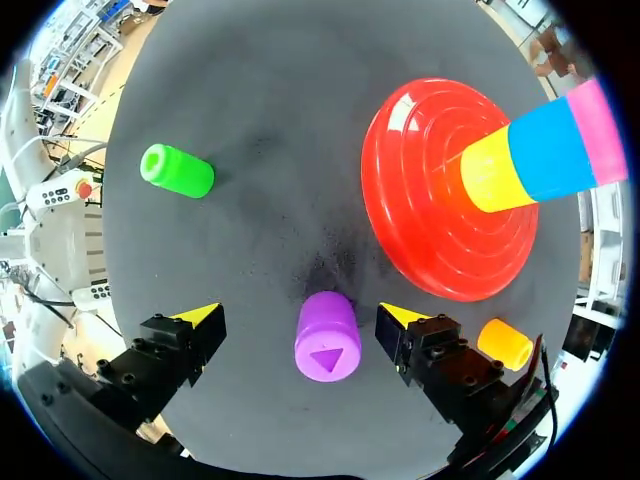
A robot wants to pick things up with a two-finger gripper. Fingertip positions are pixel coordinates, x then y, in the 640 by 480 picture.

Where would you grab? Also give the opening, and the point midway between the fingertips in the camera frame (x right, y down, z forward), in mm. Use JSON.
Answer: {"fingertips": [[171, 207], [198, 140]], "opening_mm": 48, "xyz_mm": [-82, -40, 118]}

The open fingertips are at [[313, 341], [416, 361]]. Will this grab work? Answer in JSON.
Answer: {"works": false, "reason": "finger_hits_object"}

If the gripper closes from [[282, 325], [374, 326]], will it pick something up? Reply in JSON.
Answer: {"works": true}

